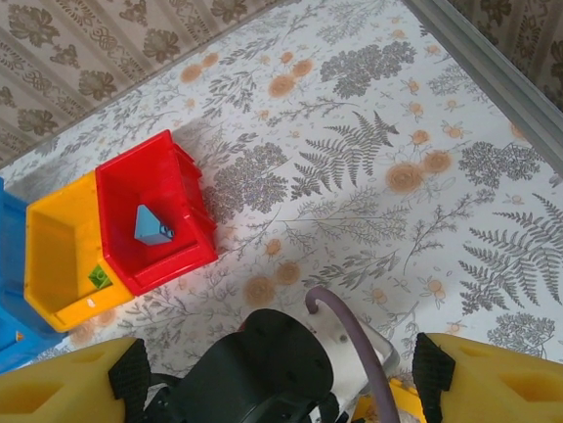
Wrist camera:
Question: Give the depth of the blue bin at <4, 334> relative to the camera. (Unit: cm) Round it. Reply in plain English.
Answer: About 56 cm from the camera.

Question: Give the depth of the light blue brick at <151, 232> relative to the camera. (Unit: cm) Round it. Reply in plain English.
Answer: About 50 cm from the camera.

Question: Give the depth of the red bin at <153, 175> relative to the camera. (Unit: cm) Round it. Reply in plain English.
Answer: About 55 cm from the camera.

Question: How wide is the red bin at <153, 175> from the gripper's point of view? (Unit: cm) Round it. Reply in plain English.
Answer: I'd say 13 cm.

